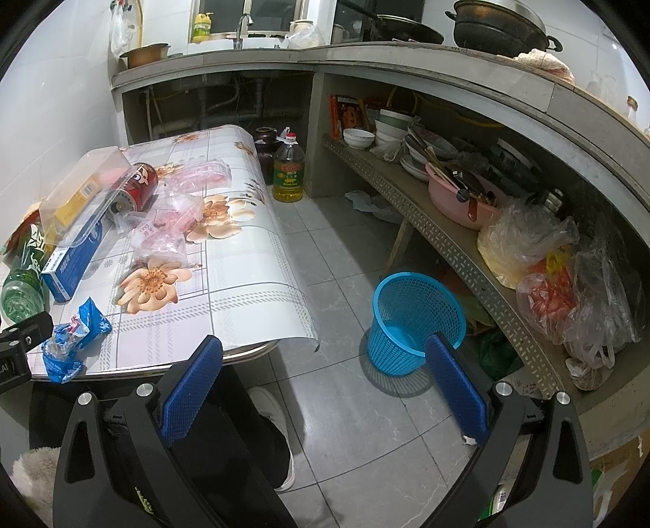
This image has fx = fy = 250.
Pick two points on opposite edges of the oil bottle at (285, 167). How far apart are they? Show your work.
True size ≈ 15.0 cm
Edges: (273, 167), (304, 167)
Apparent size = 304 - 273 = 31 px
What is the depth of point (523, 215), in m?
0.407
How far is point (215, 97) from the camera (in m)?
1.127
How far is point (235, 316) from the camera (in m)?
0.203
